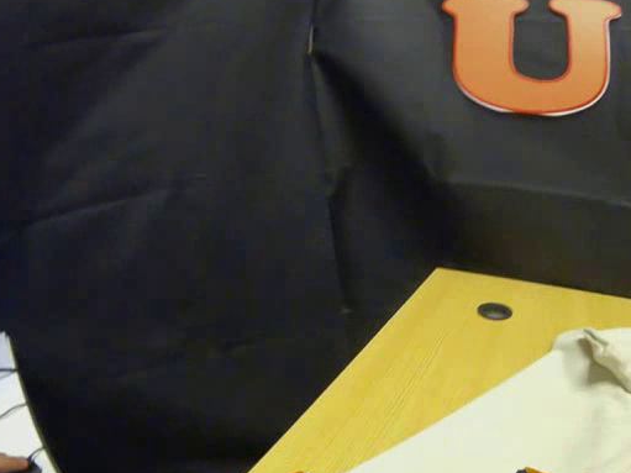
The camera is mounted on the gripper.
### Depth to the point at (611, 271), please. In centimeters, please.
Looks like 50.9 cm.

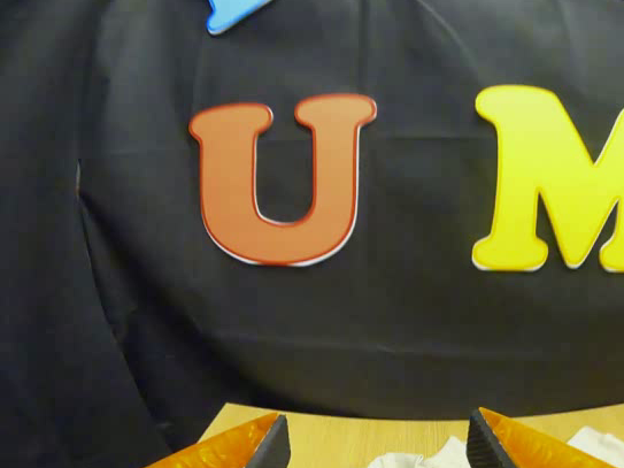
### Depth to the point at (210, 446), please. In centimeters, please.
Looks like 11.0 cm.

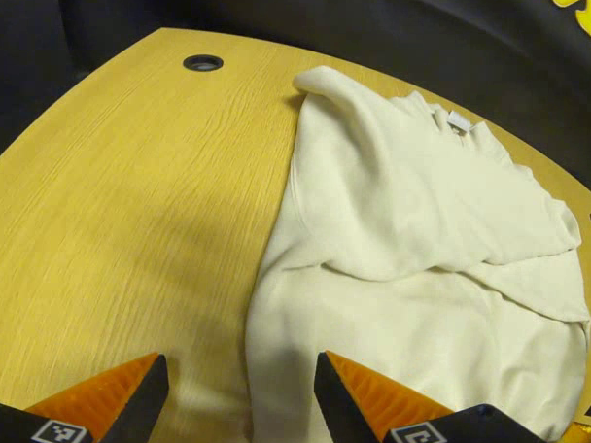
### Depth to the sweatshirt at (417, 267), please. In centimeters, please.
Looks like 22.2 cm.

